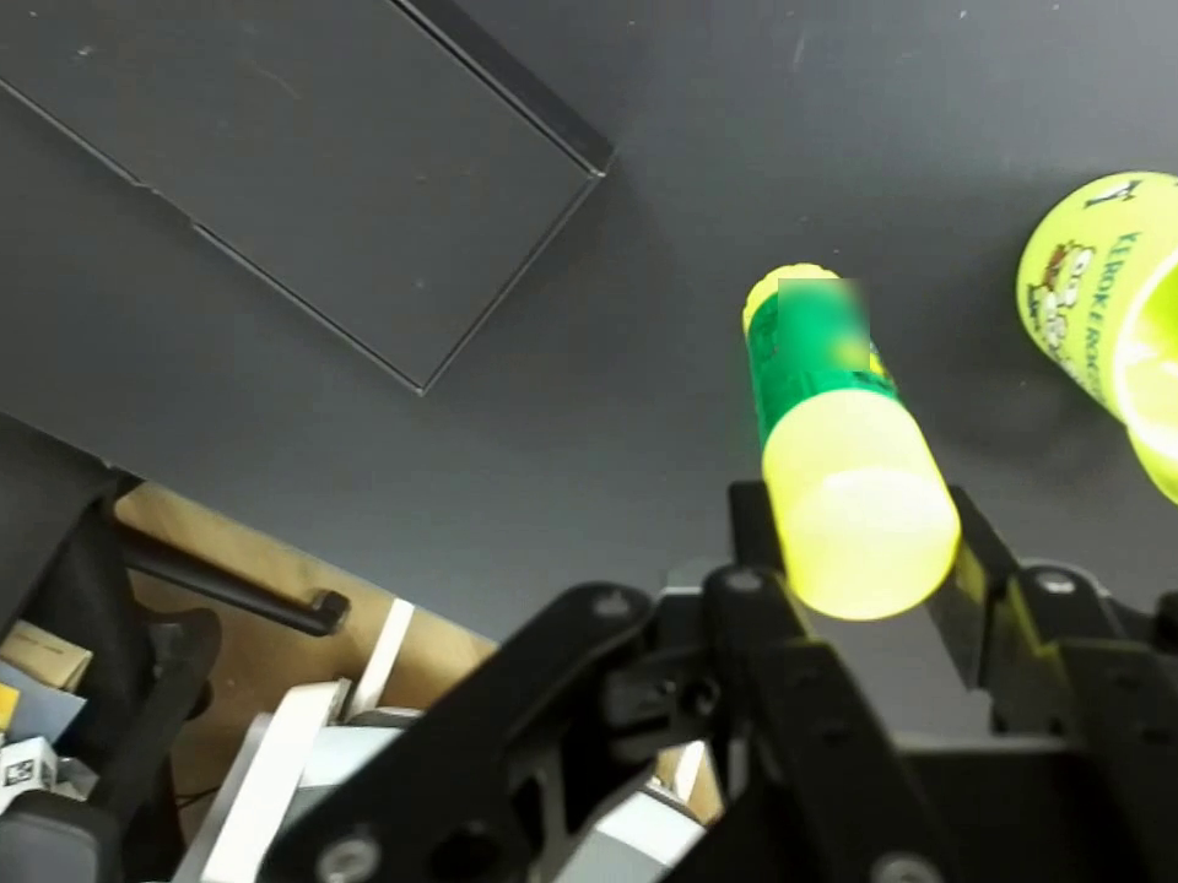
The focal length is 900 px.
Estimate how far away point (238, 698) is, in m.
1.33
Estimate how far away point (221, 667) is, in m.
1.30
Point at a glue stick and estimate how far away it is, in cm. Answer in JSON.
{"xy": [821, 350], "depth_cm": 18.6}
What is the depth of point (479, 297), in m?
0.30
